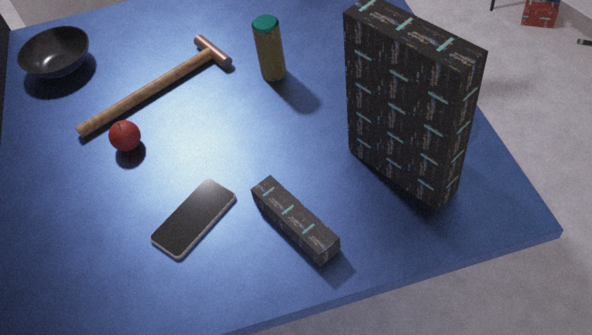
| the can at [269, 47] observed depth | 106.1 centimeters. |
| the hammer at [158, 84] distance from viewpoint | 113.8 centimeters. |
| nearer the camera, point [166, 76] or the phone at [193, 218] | The phone at [193, 218]. |
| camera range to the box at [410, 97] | 77.1 centimeters. |
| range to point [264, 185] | 92.9 centimeters. |
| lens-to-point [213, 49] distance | 118.0 centimeters. |
